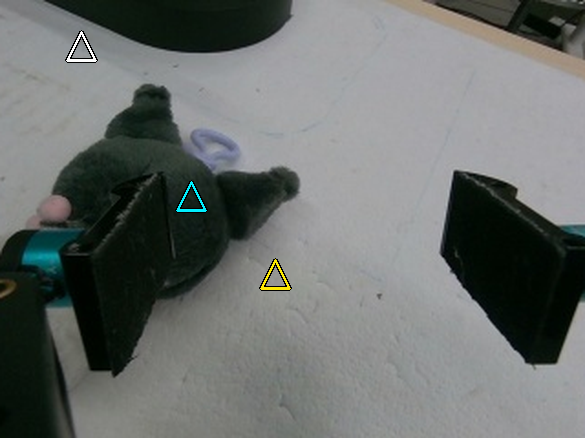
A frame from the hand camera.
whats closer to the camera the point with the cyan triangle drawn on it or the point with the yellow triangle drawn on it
The nearer one is the point with the cyan triangle drawn on it.
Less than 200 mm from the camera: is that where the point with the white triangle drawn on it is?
no
